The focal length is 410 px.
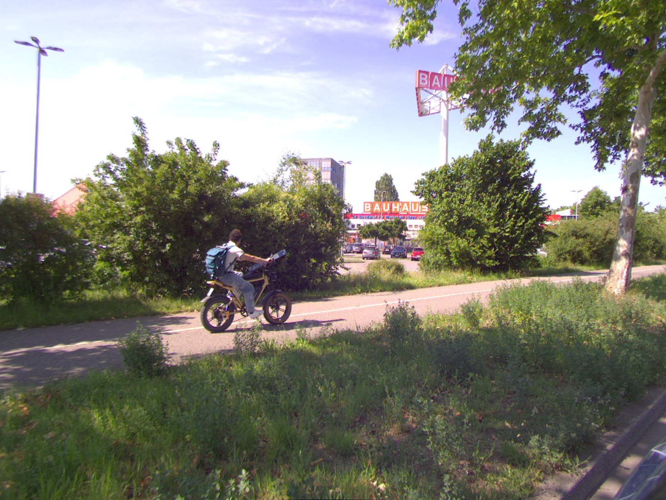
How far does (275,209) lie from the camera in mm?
11549

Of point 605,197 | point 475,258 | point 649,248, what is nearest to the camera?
point 475,258

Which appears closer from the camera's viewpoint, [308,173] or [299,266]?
[299,266]

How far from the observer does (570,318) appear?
21.8ft

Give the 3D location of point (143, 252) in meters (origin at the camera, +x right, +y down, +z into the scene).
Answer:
(-4.52, 0.05, 9.86)

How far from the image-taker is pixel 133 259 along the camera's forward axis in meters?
9.79

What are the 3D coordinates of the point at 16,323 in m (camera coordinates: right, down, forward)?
(-5.40, 1.20, 7.07)

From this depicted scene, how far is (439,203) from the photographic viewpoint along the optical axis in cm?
1870

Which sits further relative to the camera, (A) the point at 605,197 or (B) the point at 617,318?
(A) the point at 605,197

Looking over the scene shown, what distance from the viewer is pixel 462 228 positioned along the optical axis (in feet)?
60.8

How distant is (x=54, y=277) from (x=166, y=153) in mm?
3835

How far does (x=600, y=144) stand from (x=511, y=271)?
714 cm

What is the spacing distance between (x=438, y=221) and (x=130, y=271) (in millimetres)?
13457

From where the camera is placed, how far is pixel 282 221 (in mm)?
11466

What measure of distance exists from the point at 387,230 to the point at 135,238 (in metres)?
44.3

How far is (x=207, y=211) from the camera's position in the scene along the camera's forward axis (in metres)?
10.4

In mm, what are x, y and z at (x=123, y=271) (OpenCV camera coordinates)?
(-5143, 515, 10121)

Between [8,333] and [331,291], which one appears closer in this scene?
[8,333]

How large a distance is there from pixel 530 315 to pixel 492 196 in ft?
44.9

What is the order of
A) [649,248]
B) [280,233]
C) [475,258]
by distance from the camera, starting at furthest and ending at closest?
[649,248] → [475,258] → [280,233]

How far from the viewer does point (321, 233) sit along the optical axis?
12.2 metres

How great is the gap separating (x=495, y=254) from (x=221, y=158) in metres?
12.9

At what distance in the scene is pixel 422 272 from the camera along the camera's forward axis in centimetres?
1642
